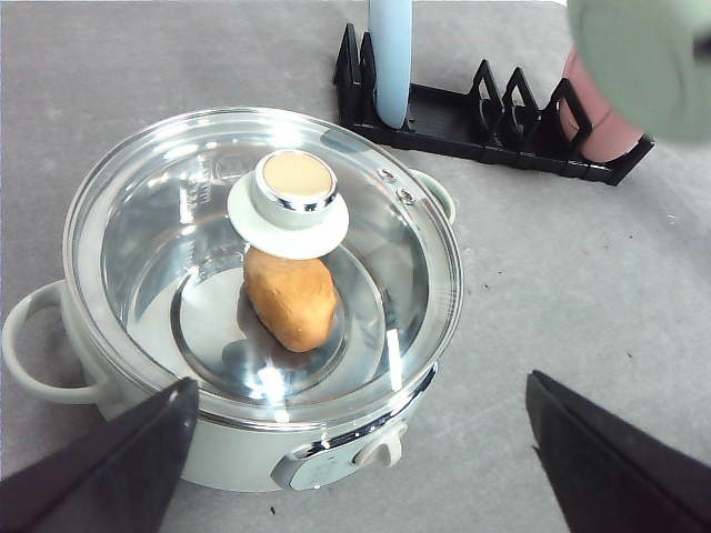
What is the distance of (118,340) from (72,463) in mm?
194

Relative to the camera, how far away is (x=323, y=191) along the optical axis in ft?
0.91

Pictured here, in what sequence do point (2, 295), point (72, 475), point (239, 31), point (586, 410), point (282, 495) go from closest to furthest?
point (72, 475) → point (586, 410) → point (282, 495) → point (2, 295) → point (239, 31)

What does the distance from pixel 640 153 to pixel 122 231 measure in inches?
25.09

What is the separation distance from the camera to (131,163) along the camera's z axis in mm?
327

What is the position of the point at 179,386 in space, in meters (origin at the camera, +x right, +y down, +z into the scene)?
(-0.044, 0.028, 0.117)

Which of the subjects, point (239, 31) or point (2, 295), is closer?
point (2, 295)

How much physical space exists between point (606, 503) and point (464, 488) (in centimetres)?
34.5

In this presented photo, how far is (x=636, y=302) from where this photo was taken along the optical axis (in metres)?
0.59

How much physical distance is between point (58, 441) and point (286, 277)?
19.3cm

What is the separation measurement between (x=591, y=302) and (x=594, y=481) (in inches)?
20.48

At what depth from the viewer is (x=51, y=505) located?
2.90 inches

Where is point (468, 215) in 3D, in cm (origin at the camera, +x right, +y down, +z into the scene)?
(11.7, -5.9, 59.9)

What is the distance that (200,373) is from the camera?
362 mm

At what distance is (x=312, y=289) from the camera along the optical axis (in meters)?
0.34

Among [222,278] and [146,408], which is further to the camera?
[222,278]

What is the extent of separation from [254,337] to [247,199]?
0.460ft

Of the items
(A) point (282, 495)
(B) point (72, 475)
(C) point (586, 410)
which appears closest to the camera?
(B) point (72, 475)

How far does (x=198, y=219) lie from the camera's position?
39.5 cm

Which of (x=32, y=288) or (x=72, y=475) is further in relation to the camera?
(x=32, y=288)

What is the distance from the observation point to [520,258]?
1.909 feet

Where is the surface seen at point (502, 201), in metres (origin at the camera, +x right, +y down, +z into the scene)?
(0.167, -0.081, 0.633)

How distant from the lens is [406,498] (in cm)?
39.0
